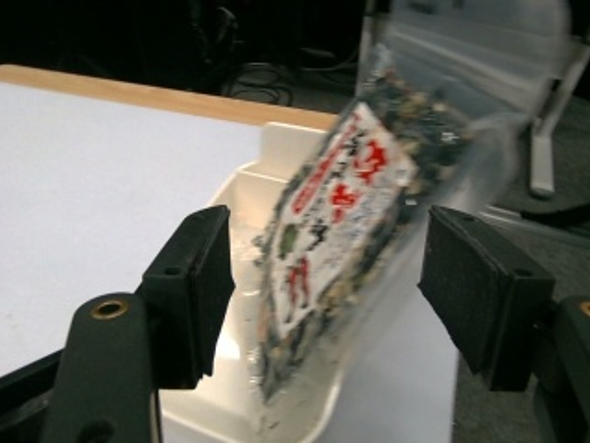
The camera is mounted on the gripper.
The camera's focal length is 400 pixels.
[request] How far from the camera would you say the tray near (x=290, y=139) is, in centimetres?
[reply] 33.9
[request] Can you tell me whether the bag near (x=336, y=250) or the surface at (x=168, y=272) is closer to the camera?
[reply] surface at (x=168, y=272)
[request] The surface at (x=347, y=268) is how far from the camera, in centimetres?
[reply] 19.7
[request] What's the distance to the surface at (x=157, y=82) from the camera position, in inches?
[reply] 68.5
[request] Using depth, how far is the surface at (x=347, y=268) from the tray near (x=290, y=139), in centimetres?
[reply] 17.2
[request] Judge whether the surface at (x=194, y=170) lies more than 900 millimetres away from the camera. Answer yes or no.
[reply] no
